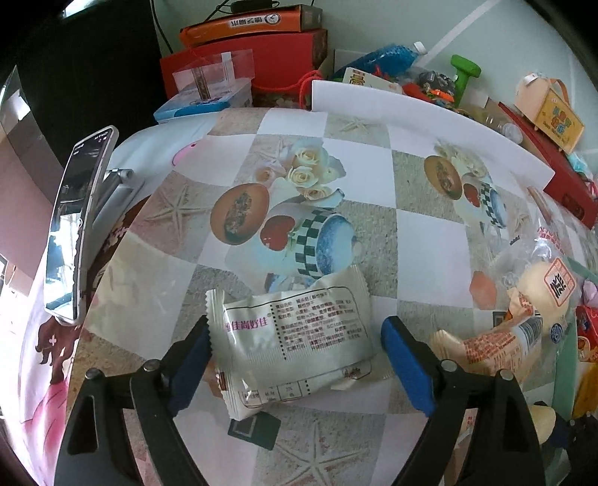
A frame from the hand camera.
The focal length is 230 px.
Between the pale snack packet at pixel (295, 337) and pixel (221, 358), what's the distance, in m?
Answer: Estimated: 0.037 m.
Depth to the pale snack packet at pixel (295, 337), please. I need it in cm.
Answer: About 10.3 cm.
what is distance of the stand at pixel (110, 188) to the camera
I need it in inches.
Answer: Its depth is about 6.2 in.
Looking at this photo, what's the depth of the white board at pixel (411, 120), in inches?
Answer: The white board at pixel (411, 120) sits about 8.3 in away.
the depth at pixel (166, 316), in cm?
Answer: The depth is 11.3 cm.
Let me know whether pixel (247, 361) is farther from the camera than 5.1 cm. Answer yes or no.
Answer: Yes
